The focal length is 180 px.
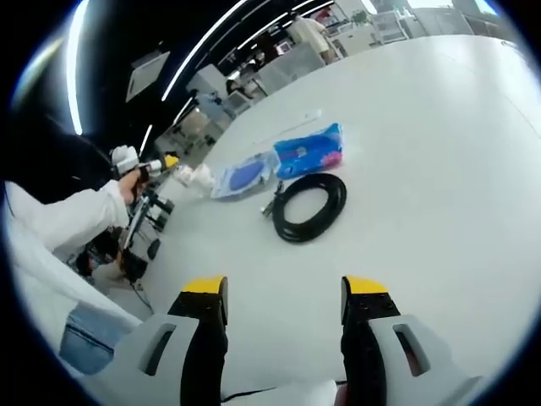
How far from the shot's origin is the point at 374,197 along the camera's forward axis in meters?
0.186

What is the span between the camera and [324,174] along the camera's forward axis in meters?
0.249

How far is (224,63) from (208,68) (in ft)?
5.721

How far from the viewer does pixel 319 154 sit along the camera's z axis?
0.923 feet

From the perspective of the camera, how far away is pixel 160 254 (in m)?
0.548

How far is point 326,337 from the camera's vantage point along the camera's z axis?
0.407ft

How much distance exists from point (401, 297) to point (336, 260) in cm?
7.9

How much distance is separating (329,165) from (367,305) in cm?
22.3

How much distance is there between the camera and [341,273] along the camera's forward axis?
159mm

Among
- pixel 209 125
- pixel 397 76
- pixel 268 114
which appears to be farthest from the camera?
pixel 209 125

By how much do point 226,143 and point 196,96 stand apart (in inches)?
129.72

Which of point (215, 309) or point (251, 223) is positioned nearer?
point (215, 309)

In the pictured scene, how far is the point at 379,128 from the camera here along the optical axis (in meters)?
0.241

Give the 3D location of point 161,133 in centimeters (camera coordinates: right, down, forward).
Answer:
(-355.6, -191.8, 419.8)

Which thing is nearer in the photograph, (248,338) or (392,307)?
(392,307)

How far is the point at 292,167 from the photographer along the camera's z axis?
1.025ft

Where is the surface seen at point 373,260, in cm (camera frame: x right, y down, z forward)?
(8.8, 6.0, 14.6)

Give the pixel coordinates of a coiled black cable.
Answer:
[308,207]
